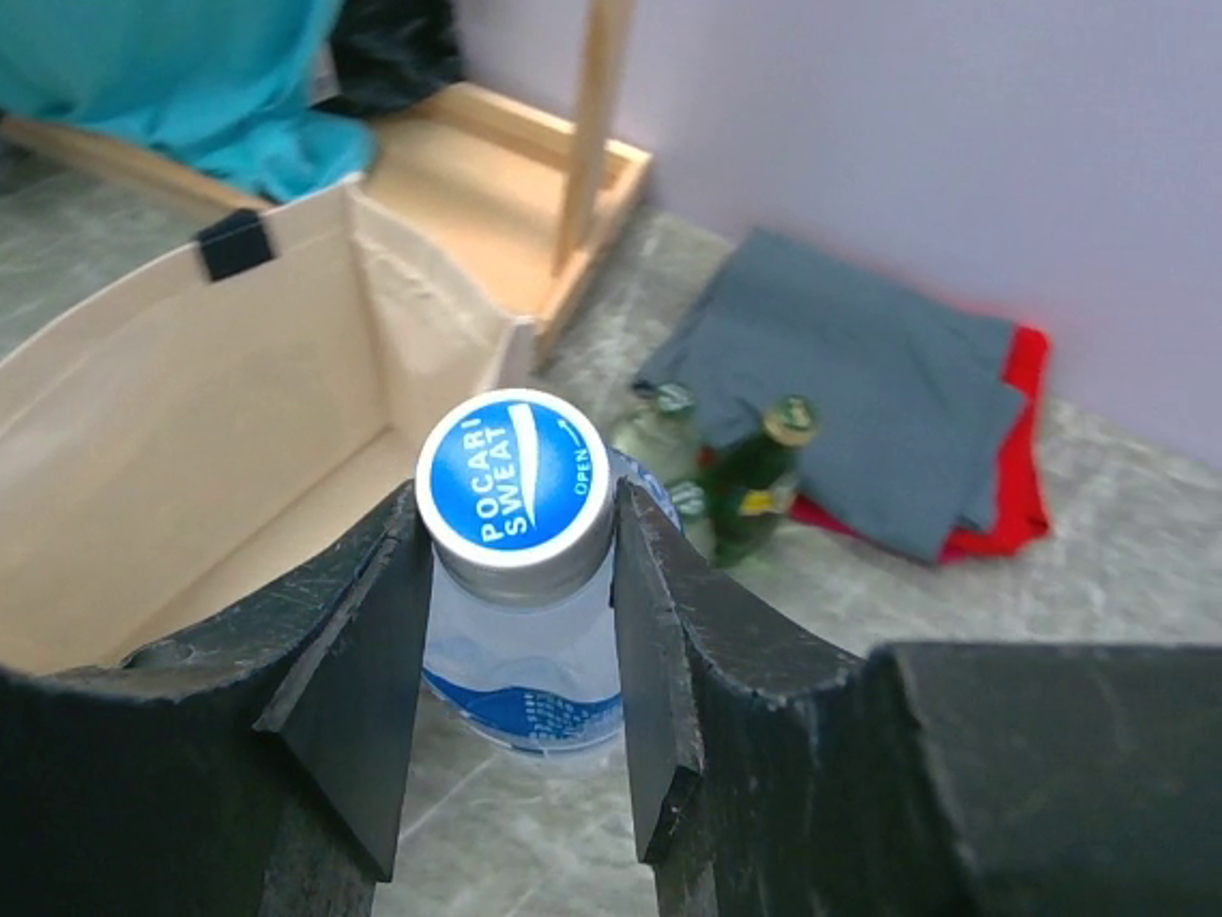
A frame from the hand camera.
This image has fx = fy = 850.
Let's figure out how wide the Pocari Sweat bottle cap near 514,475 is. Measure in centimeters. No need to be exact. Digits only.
3
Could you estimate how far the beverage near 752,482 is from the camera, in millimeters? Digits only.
531
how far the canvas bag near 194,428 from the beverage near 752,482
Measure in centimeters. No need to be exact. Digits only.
34
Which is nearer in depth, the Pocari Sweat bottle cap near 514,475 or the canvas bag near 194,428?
Pocari Sweat bottle cap
